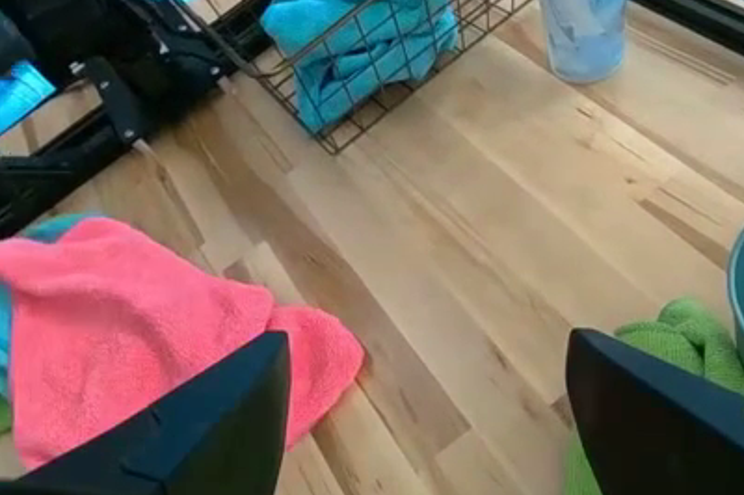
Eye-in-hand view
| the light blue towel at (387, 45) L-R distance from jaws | 0.5 cm to the left. |
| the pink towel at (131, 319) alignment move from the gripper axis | 20.1 cm to the left; 15.4 cm down. |
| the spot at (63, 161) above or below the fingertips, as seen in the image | Above. |
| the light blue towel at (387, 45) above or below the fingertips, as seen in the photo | Above. |
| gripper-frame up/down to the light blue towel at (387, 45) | 4.0 cm up. |
